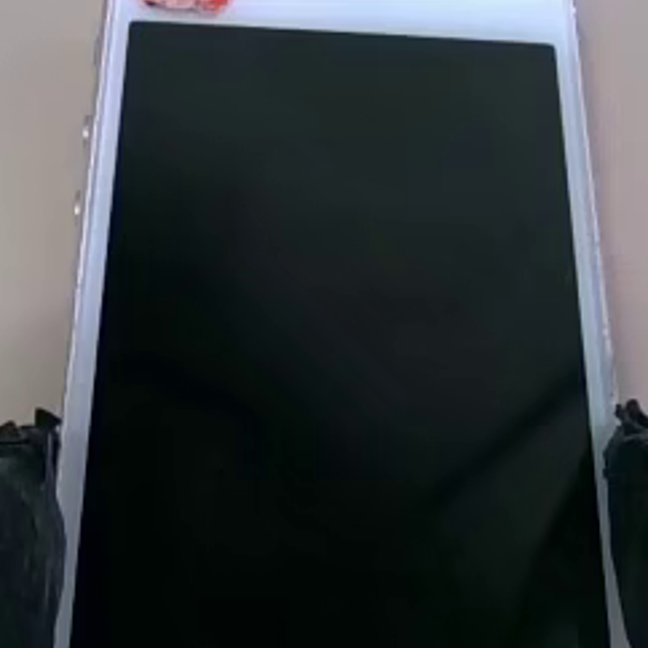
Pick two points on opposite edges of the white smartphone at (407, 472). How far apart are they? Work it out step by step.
True size ≈ 5.2 cm
Endpoints: (62, 472), (603, 472)
Size in pixels = 603 - 62 = 541 px
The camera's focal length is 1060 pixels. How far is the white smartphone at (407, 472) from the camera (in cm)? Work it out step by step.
Depth = focal length × true size / size in pixels = 1060 × 5.2 / 541 = 10.2 cm
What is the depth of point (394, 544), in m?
0.10
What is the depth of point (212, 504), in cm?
9.9
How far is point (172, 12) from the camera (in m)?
0.12
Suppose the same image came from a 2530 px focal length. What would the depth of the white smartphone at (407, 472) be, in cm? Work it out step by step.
Depth = focal length × true size / size in pixels = 2530 × 5.2 / 541 = 24.3 cm
